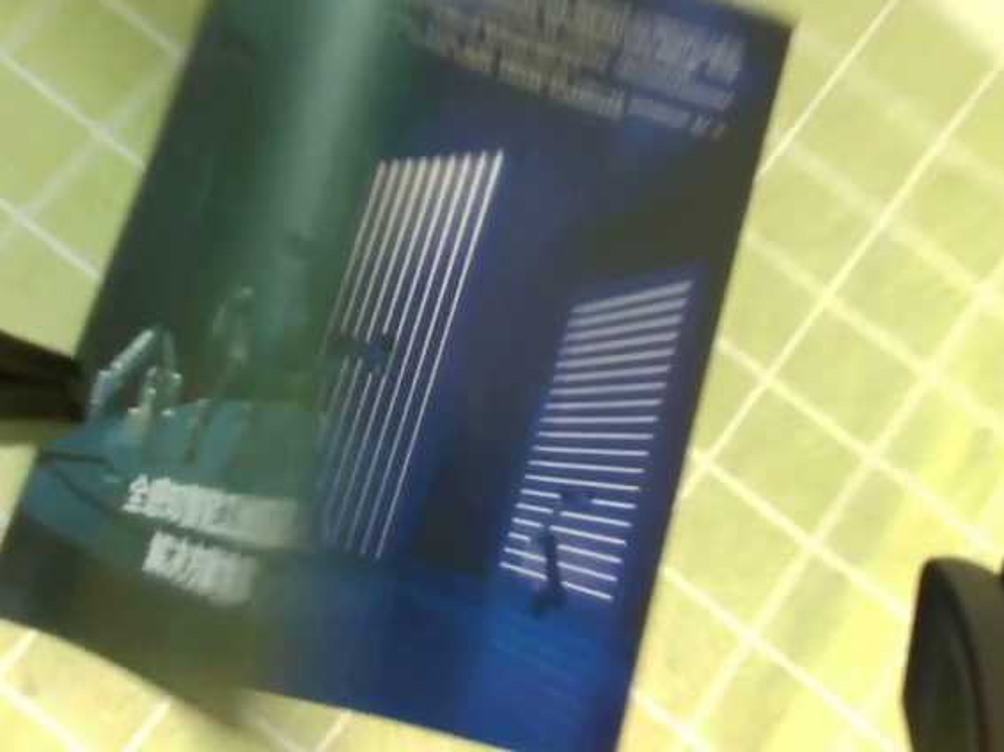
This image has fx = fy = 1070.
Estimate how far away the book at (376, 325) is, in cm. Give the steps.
True size ~ 21.1 cm
Opposite edges: (121, 236), (688, 434)
Apparent size = sqrt((688 - 121)**2 + (434 - 236)**2) = 601 px
Distance from the camera = focal length * true size / apparent size = 1070 * 21.1 / 601 = 37.6 cm
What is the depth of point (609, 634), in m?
0.374
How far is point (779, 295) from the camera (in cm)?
41.3
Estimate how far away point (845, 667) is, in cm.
38.8
